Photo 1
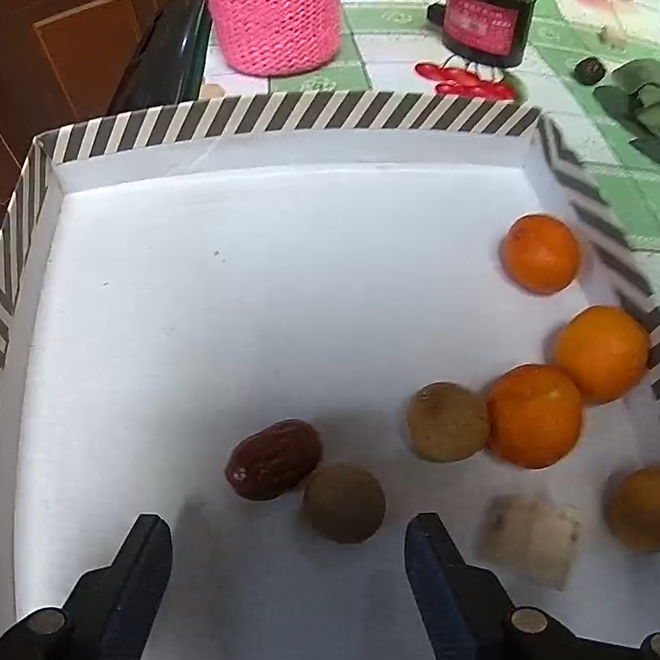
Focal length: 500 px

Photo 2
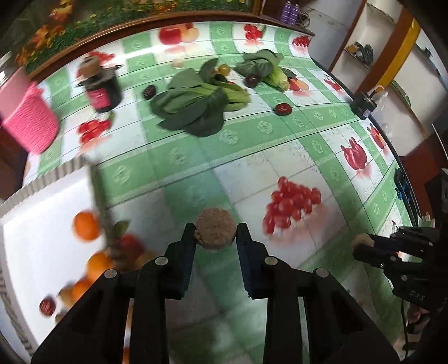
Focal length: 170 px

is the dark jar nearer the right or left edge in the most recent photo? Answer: Left
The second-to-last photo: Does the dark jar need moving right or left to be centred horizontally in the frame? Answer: Left
